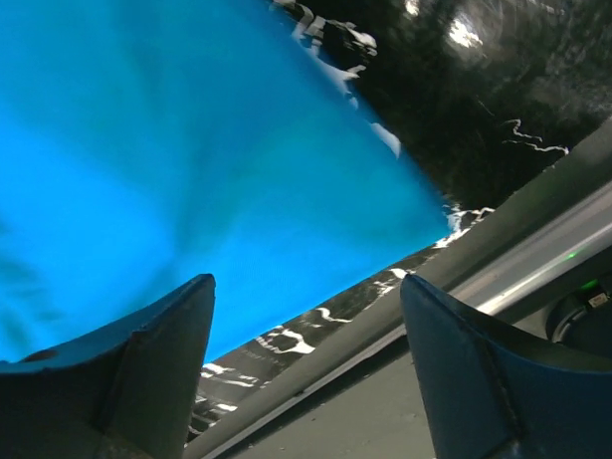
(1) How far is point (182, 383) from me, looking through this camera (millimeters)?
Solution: Around 113mm
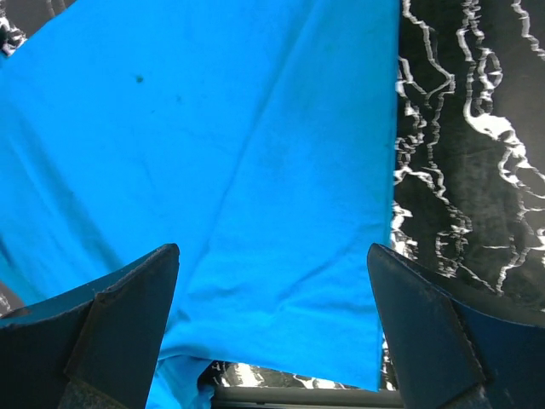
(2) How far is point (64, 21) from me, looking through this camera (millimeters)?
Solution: Around 322mm
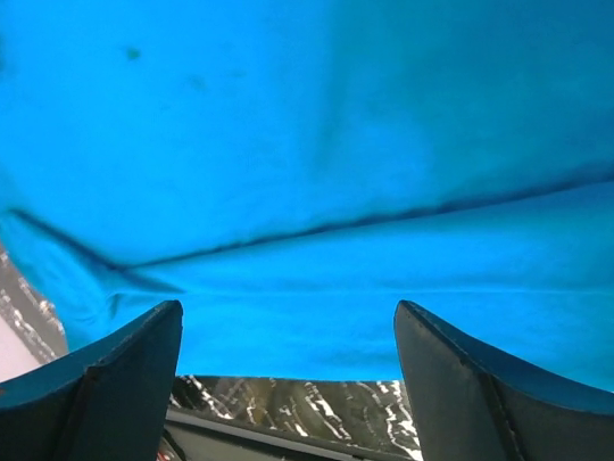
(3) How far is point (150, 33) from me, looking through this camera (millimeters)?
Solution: Around 225mm
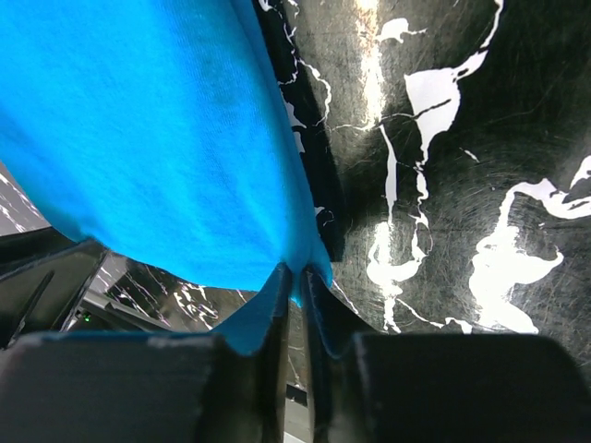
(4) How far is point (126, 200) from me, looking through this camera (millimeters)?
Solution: Around 168mm
